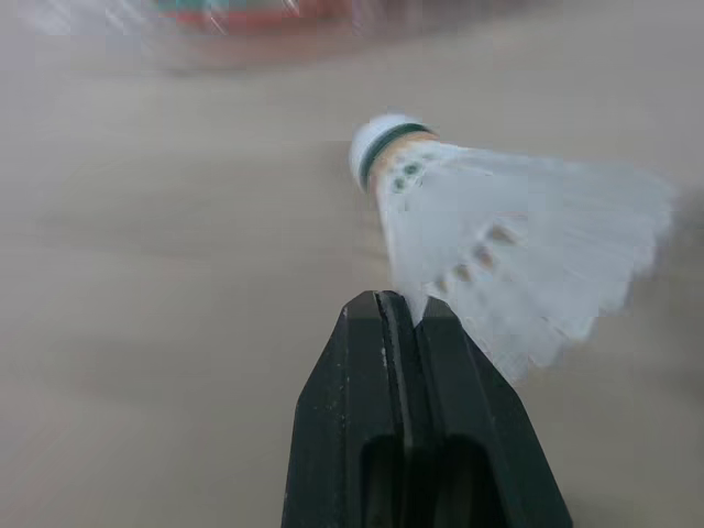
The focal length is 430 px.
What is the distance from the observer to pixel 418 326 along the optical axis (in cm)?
7.3

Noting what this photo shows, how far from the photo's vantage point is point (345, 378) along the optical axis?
0.207ft

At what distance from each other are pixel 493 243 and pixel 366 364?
0.069 meters

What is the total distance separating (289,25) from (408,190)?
0.437 feet

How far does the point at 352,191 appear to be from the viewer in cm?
13.9

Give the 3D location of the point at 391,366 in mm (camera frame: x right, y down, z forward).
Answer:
(6, 15, 66)

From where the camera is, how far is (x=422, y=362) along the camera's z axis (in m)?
0.067

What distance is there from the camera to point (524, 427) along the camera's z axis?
0.060 m

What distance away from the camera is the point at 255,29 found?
0.670 feet

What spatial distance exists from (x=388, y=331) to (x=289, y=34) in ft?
0.591

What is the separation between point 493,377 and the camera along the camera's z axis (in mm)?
65

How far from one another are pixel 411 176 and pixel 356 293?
3.8cm

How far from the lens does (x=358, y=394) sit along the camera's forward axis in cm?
6.1

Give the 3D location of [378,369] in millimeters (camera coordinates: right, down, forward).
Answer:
(4, 15, 64)

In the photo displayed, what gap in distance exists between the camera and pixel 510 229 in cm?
11.9

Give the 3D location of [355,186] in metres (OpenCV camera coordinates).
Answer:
(0.001, -0.026, 0.140)
